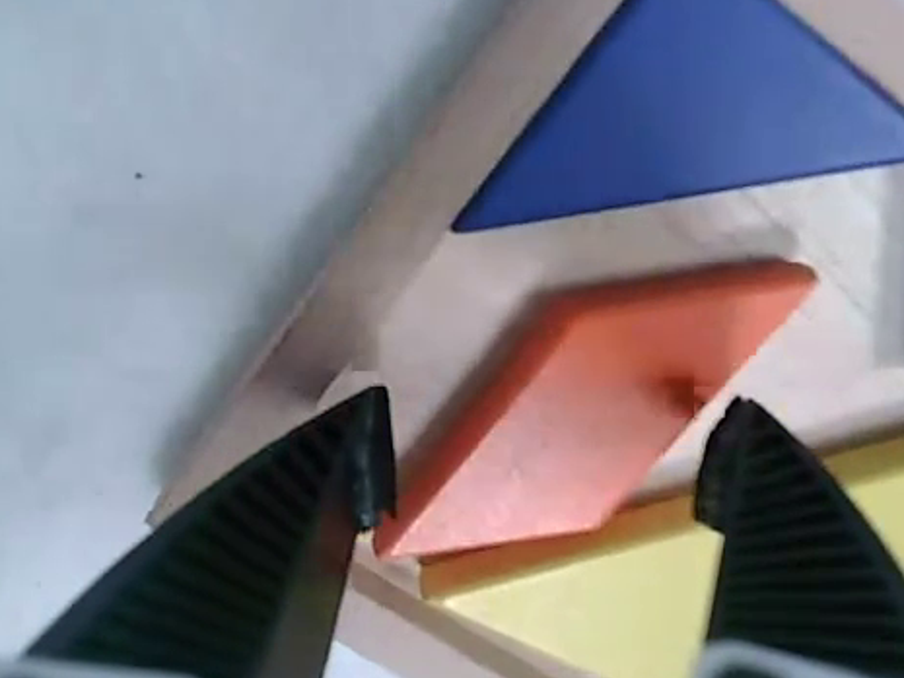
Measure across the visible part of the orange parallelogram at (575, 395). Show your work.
True size ≈ 3.0 cm
Endpoints: (515, 341), (652, 465)
Size in the image = √((652 - 515)² + (465 - 341)²) = 185 px
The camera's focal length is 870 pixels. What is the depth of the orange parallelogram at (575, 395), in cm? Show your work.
Depth = focal length · true size / size in the image = 870 · 3.0 / 185 = 14.1 cm
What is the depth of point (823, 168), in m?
0.12
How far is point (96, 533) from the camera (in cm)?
14.3
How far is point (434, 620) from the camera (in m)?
0.15
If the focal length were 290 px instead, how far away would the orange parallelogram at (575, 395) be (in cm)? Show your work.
Depth = focal length · true size / size in the image = 290 · 3.0 / 185 = 4.7 cm
